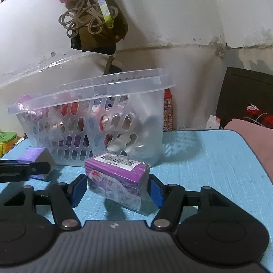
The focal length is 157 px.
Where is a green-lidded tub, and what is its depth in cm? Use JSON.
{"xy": [0, 140], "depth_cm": 84.4}
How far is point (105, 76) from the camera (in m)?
0.33
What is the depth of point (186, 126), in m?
1.06
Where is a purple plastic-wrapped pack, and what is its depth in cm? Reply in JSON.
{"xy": [119, 174], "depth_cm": 11.7}
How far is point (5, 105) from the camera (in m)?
0.89
